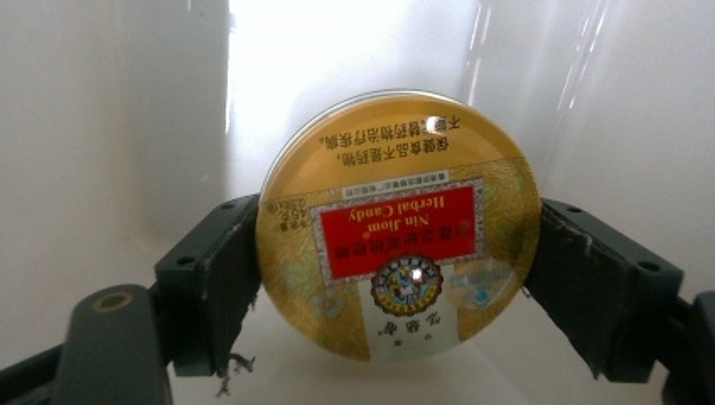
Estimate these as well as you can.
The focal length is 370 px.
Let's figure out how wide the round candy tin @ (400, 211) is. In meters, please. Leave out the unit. 0.07
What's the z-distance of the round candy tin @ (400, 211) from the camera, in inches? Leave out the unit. 3
